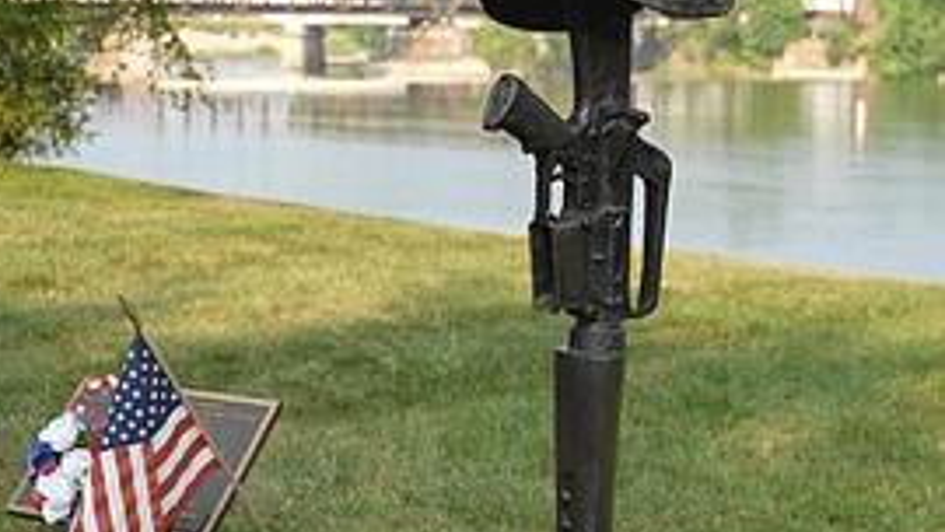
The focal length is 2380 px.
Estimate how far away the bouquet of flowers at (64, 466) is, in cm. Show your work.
Opposite edges: (68, 410), (47, 525)
True span: about 31.5 cm
Span in the image = sqrt((68 - 47)^2 + (525 - 410)^2) = 117 px
Distance = focal length * true span / span in the image = 2380 * 31.5 / 117 = 640.8 cm
